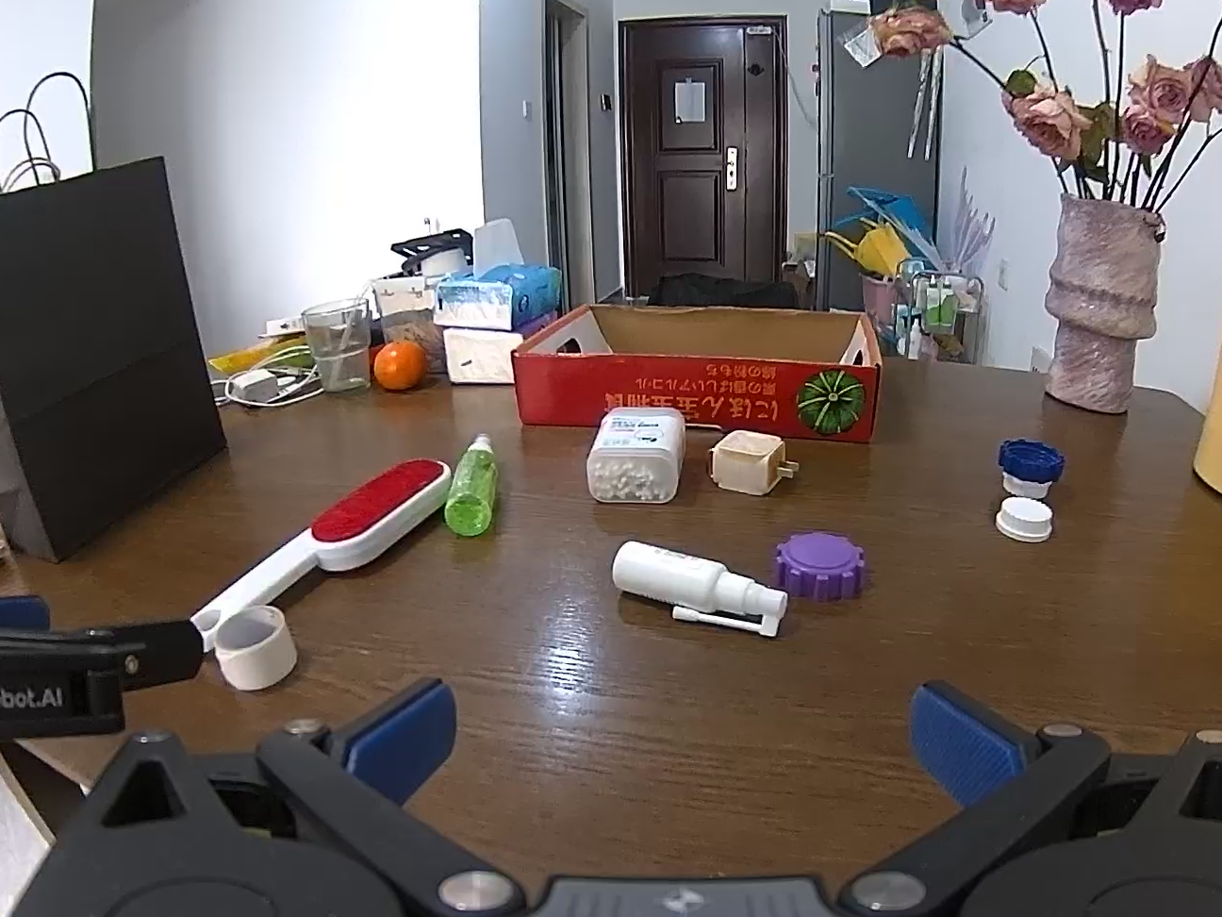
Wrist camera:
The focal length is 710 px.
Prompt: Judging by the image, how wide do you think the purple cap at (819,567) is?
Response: about 5.1 cm

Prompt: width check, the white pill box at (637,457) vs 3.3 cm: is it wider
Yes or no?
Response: yes

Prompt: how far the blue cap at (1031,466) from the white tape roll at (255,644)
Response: about 53.1 cm

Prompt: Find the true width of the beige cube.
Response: about 6.1 cm

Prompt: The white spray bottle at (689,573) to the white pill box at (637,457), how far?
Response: about 13.4 cm

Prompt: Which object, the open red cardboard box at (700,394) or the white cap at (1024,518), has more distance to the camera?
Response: the open red cardboard box

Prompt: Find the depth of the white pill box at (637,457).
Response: about 47.8 cm

